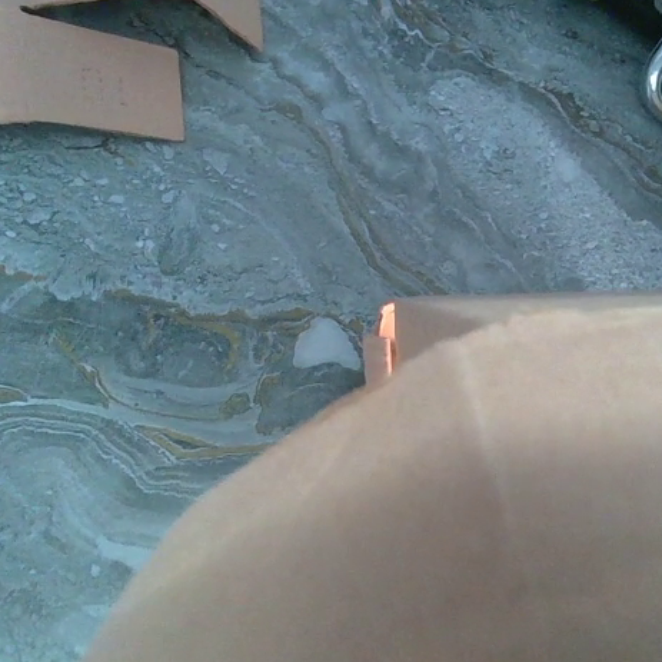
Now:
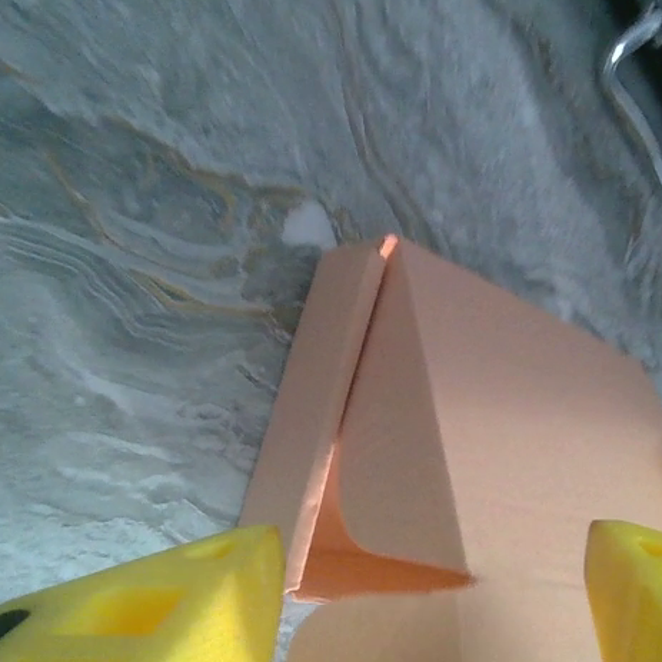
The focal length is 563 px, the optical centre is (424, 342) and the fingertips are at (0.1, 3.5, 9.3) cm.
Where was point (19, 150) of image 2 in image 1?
[33, 339]
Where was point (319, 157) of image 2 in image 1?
[324, 274]
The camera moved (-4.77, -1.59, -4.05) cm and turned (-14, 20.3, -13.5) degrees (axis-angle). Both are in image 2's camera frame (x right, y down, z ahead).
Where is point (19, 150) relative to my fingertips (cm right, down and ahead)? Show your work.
Match in image 1: (33, 339)
Lens distortion: small
Corrected for the turn = (33, 339) rotated by (14, -20.3, 13.5) degrees = (-390, -10)
Shift in x = -390 - 19 = -409 px
Pixels from centre = -390 - 424 = -814 px
Depth = (focal length · move right - pixels from centre · move ahead) / shift = (563 · (-4.77) - (-814) · (-4.05)) / (-409) = (-2685.51 - 3296.7) / (-409) = -5982.21 / (-409) = 14.6 cm
Right of the camera ≈ -10.7 cm
Down from the camera ≈ -5.0 cm
Offset = (right, down, depth) - fingertips = (-10.7, -5.0, 14.6) - (0.1, 3.5, 9.3) = (-10.8, -8.5, 5.3) cm
Would the fingertips close on that exact spot? no
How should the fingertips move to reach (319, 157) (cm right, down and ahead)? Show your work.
Match in image 1: (324, 274)
Lens distortion: small
Corrected for the turn = (324, 274) rotated by (14, -20.3, 13.5) degrees = (121, 52)
Shift in x = 121 - 319 = -198 px
Pixels from centre = 121 - 424 = -303 px
Depth = (focal length · move right - pixels from centre · move ahead) / shift = (563 · (-4.77) - (-303) · (-4.05)) / (-198) = (-2685.51 - 1227.15) / (-198) = -3912.66 / (-198) = 19.8 cm
Right of the camera = (x - centre x) · depth / focal length = (319 - 424) · 19.8 / 563 = -3.7 cm
Down from the camera = (y - centre y) · depth / focal length = (157 - 342) · 19.8 / 563 = -6.5 cm
Offset = (right, down, depth) - fingertips = (-3.7, -6.5, 19.8) - (0.1, 3.5, 9.3) = (-3.8, -10.0, 10.5) cm
Would the fingertips close on that exact spot? no
